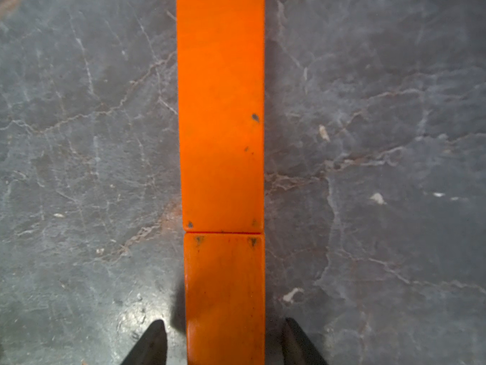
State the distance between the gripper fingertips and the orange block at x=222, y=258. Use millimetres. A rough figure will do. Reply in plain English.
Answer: I estimate 34 mm.
